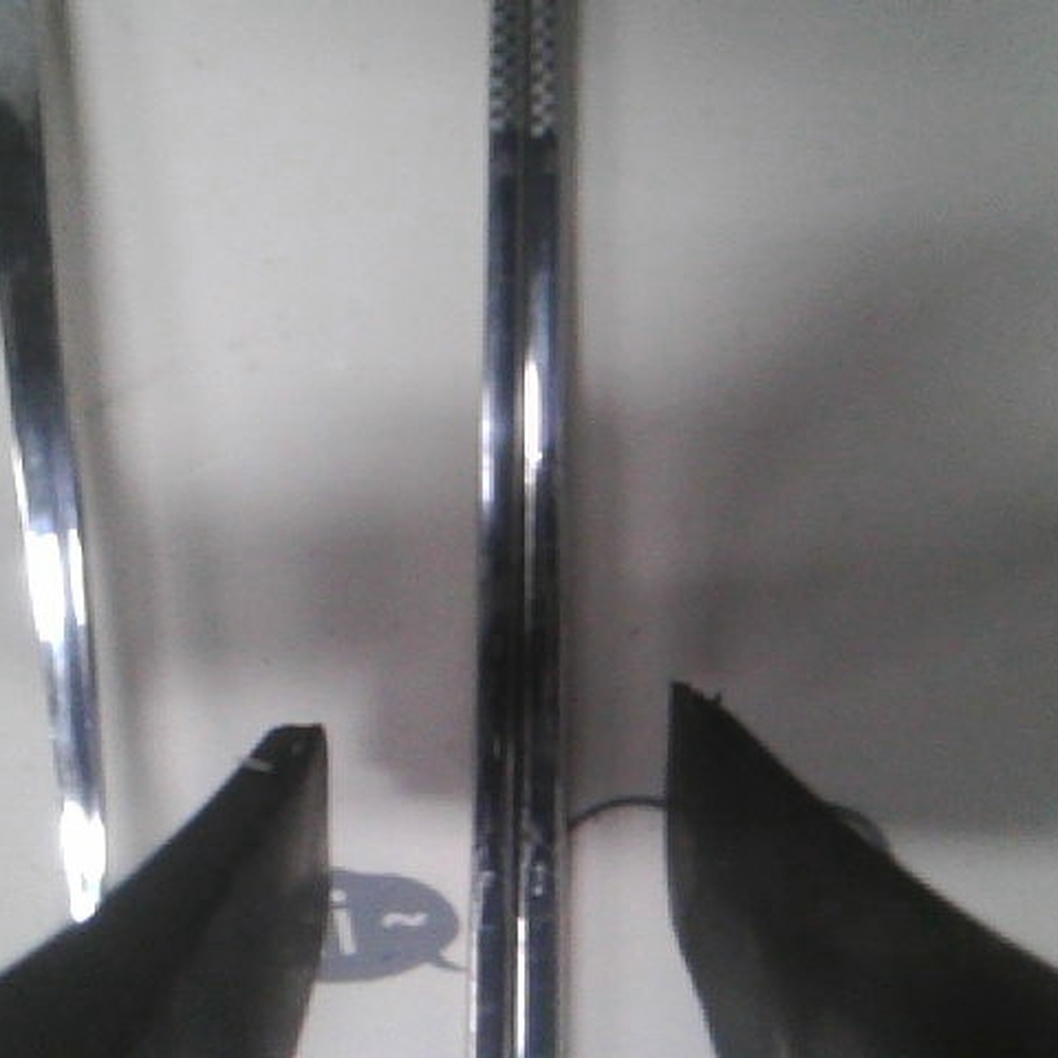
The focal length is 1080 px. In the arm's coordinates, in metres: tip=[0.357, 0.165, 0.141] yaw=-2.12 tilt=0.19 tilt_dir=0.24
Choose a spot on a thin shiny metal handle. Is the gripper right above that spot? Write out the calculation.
Thin shiny metal handle: at (36, 331)
Spot straight below the gripper: (529, 721)
Error right in the picture ≈ -0.054 m
Error up in the picture ≈ 0.050 m
Picture right, in the arm's axes = (cos(yaw), sin(yaw)) = (cos(-2.12), sin(-2.12)) = (-0.522, -0.853)
Picture up, in the arm's axes = (-sin(yaw), cos(yaw)) = (0.853, -0.522)
Move = error right * picture right + error up * picture up = -0.054 * (-0.522, -0.853) + 0.050 * (0.853, -0.522) = (0.071, 0.020) m
Target = tip + move = (0.357, 0.165) + (0.071, 0.020) = (0.428, 0.185) m
Length of the move = sqrt(0.071^2 + 0.020^2) = 0.074 m
Lined up (within 0.02 m)? 0.074 >= 0.02, so no
